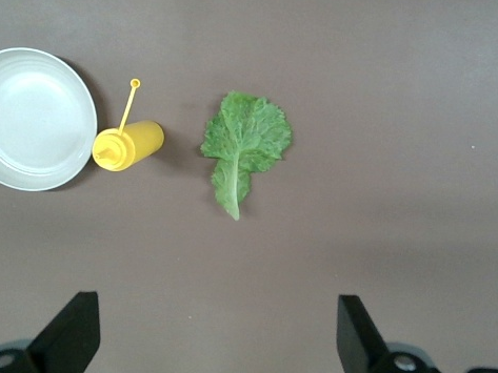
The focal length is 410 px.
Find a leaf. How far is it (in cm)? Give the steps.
Location: (247, 136)
Edges: (213, 184), (270, 102)
Apparent size = sqrt((270 - 213)**2 + (184 - 102)**2) = 100 px
Actual size ~ 14.0 cm
Distance from the camera = focal length * actual size / apparent size = 410 * 14.0 / 100 = 57.4 cm
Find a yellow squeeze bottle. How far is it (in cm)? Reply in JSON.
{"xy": [118, 148], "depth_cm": 43.4}
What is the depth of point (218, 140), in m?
0.569
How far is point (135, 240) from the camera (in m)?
0.612
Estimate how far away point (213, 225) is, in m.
0.606
